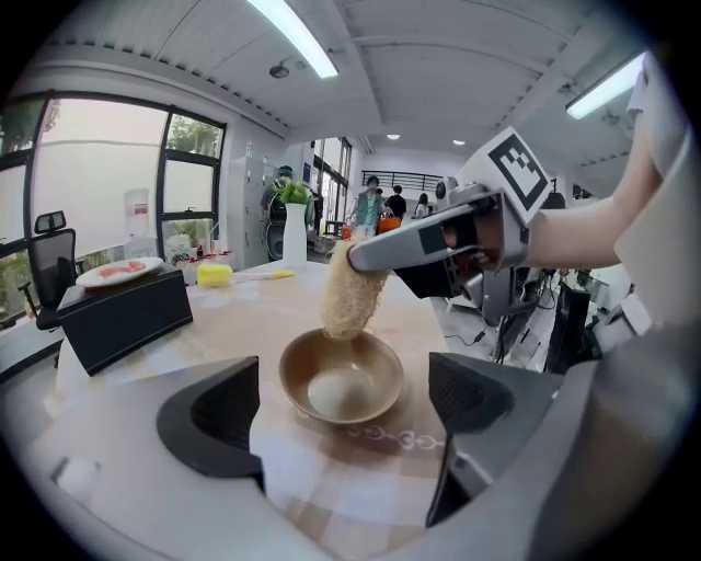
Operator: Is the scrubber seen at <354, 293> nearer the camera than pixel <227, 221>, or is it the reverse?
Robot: scrubber seen at <354, 293>
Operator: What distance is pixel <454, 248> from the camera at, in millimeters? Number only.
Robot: 113
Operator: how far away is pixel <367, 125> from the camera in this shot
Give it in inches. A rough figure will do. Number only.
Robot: 87
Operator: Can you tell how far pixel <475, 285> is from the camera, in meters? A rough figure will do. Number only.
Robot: 0.12
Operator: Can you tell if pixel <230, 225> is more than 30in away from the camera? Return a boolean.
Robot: True
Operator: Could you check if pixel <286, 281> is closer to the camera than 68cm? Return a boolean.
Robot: True
